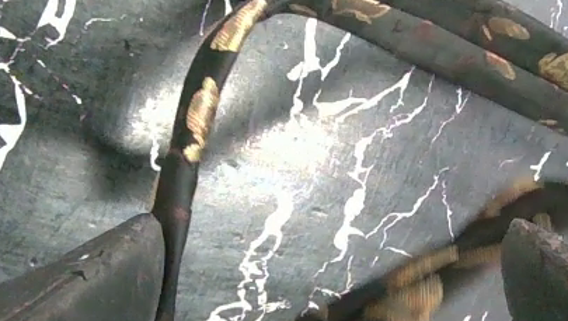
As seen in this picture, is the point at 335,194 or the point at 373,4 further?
the point at 335,194

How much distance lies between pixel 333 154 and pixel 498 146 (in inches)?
3.34

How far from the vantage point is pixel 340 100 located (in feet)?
0.785

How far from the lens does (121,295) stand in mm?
125

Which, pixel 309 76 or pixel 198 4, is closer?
pixel 198 4

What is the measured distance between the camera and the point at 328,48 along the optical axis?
0.754 feet

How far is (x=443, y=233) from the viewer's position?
0.284 metres

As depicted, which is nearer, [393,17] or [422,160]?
[393,17]

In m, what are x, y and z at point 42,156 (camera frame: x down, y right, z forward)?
(-0.001, -0.080, 0.210)

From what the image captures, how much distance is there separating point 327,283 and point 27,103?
14.4cm

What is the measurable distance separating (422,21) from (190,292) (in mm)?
141

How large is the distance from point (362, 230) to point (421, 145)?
1.80 inches

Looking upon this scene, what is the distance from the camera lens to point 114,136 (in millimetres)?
216

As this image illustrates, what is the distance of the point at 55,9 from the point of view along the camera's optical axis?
195 mm

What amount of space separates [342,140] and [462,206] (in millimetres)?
76

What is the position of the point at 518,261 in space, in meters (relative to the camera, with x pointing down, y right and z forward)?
(0.023, 0.053, 0.132)

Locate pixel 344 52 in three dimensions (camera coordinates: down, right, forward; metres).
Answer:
(-0.041, 0.024, 0.232)

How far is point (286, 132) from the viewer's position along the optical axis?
0.777ft

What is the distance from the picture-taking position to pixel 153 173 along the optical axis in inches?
8.87

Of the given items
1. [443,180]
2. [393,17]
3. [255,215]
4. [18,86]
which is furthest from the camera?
[443,180]

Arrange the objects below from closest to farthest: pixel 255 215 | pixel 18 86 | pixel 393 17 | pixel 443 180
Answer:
pixel 18 86
pixel 393 17
pixel 255 215
pixel 443 180

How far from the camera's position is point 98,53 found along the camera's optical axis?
0.204 metres

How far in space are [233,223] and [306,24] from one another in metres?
0.083
